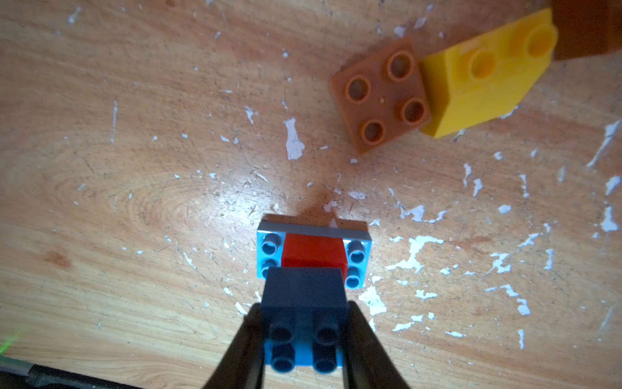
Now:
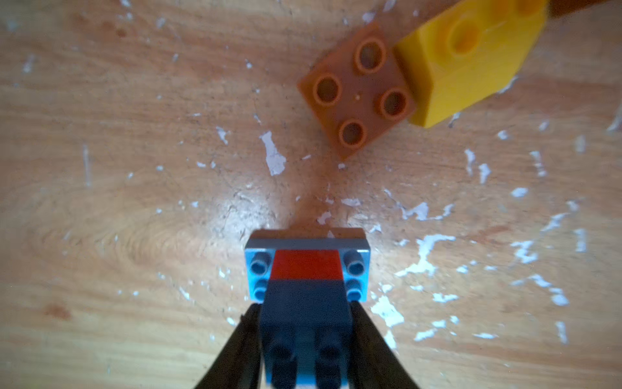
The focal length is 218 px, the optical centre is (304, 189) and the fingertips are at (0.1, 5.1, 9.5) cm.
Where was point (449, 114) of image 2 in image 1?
[456, 129]
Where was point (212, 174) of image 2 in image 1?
[233, 149]
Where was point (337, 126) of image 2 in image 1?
[361, 123]
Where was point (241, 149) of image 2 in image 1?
[265, 130]
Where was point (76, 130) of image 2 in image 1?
[109, 86]
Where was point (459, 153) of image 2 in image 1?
[458, 165]
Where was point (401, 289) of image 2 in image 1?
[388, 282]
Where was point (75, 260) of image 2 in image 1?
[85, 212]
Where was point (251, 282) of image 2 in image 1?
[260, 261]
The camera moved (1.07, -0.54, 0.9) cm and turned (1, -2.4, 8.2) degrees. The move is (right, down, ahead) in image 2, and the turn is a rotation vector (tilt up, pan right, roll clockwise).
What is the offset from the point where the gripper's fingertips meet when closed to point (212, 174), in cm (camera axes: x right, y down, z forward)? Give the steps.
Match in image 1: (233, 149)
Lens distortion: small
With the camera's turn undone = (233, 149) rotated by (-1, 2.4, -8.2) degrees = (239, 163)
Shift in x = 239 - 212 = 27 px
Pixels from centre = 239 - 304 = -65 px
Depth = (focal length * move right - pixels from centre * move ahead) / shift = (218 * 1.07 - (-65) * 0.9) / 27 = (233.26 - (-58.5)) / 27 = 291.76 / 27 = 10.8 cm
Right of the camera = (x - centre x) * depth / focal length = (212 - 304) * 10.8 / 218 = -4.6 cm
Down from the camera = (y - centre y) * depth / focal length = (174 - 189) * 10.8 / 218 = -0.7 cm
Offset = (right, down, depth) - fingertips = (-4.6, -0.7, 10.8) - (0.1, 5.1, 9.5) = (-4.7, -5.8, 1.3) cm
Between the fingers? no
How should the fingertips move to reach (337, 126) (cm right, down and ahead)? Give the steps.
Match in image 1: (361, 123)
Lens distortion: small
With the camera's turn undone = (361, 123) rotated by (-1, 2.4, -8.2) degrees = (361, 118)
Shift in x = 361 - 337 = 24 px
Pixels from centre = 361 - 304 = 57 px
Depth = (focal length * move right - pixels from centre * move ahead) / shift = (218 * 1.07 - 57 * 0.9) / 24 = (233.26 - 51.3) / 24 = 181.96 / 24 = 7.6 cm
Right of the camera: about 1.2 cm
Down from the camera: about -2.0 cm
Offset = (right, down, depth) - fingertips = (1.2, -2.0, 7.6) - (0.1, 5.1, 9.5) = (1.1, -7.1, -1.9) cm
Between the fingers? no
